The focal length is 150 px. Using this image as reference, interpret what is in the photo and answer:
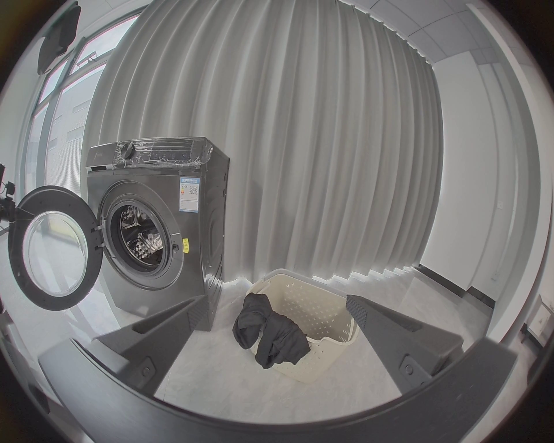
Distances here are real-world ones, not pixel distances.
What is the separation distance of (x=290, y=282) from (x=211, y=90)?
1.164 metres

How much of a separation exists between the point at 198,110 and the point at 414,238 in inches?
90.04

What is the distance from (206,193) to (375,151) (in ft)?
3.858

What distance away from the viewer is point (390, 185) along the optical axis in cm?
105.3

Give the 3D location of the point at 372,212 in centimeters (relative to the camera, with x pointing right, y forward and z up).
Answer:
(79.5, 113.4, 7.6)

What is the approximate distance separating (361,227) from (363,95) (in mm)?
1017

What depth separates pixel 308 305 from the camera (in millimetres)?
623

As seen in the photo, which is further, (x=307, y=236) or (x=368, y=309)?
(x=307, y=236)

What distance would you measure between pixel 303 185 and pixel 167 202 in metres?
0.734

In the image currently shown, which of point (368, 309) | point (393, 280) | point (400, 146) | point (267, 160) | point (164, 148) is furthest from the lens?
point (393, 280)

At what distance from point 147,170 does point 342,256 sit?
134.2 cm

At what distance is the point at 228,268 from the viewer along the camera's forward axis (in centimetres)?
96.6

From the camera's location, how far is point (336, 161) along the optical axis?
912 millimetres

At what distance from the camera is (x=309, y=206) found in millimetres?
1016

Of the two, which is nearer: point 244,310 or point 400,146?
point 244,310

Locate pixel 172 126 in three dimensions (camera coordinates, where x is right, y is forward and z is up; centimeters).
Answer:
(-64.2, 70.5, 58.1)

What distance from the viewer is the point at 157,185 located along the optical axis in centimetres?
40.6

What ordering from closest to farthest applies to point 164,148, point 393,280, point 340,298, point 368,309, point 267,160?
point 368,309 < point 164,148 < point 340,298 < point 267,160 < point 393,280

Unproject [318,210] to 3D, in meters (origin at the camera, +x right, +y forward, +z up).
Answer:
(0.282, 1.005, 0.072)

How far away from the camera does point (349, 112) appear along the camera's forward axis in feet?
2.807

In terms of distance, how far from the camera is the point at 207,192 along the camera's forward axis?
19.47 inches

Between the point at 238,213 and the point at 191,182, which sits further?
the point at 238,213

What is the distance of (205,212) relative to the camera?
0.493 meters
